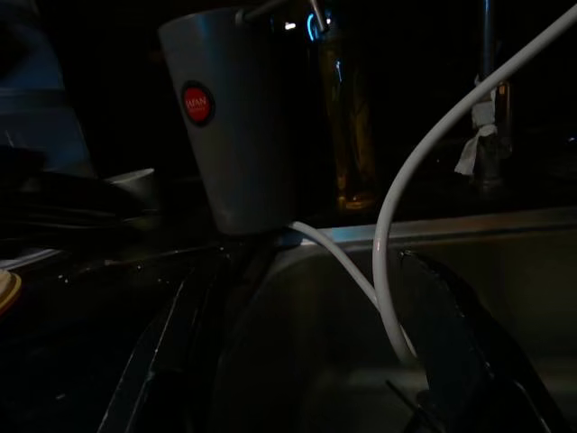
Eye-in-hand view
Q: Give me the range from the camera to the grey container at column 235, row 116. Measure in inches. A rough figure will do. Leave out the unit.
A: 15
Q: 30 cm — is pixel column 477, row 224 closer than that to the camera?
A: no
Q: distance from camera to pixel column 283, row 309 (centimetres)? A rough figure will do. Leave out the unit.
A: 39
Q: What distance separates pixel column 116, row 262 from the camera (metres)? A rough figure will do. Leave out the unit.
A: 0.42
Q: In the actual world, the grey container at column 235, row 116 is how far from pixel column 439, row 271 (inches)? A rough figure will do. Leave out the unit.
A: 13
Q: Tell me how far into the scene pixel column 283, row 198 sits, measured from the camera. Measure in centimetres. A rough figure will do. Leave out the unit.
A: 43
